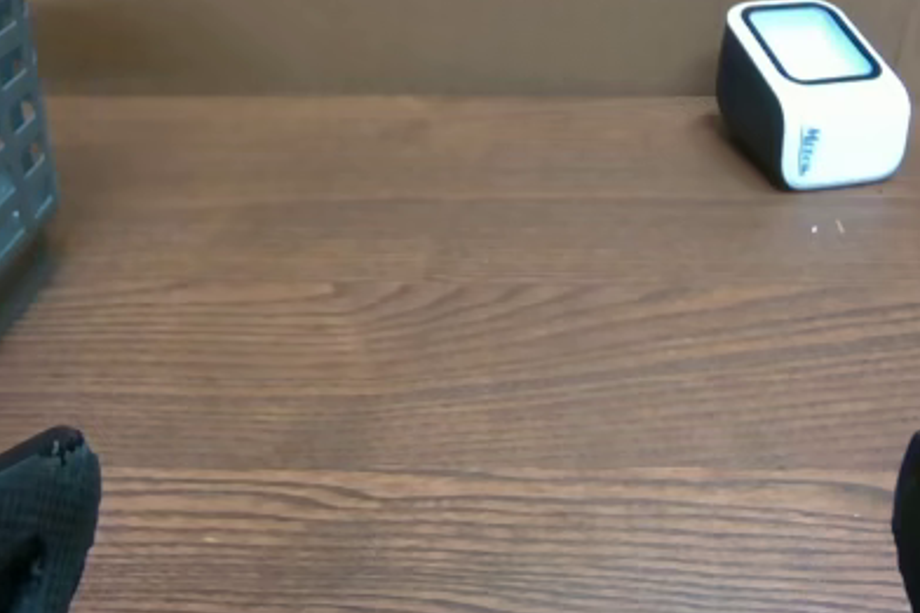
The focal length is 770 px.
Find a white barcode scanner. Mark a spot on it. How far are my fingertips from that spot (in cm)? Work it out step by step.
Where the fingertips would meet: at (482, 472), depth ≈ 9.5 cm
White barcode scanner: at (813, 102), depth ≈ 45.9 cm
Ahead = object depth - fingertip depth = 45.9 - 9.5 = 36.4 cm
Right of the fingertips ≈ 19.6 cm
Down from the fingertips ≈ -9.4 cm
Distance = sqrt(ahead^2 + right^2 + down^2) = sqrt(36.4^2 + 19.6^2 + (-9.4)^2) = 42.4 cm
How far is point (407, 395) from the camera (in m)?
0.33
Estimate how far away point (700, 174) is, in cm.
50.3
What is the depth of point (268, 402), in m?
0.33
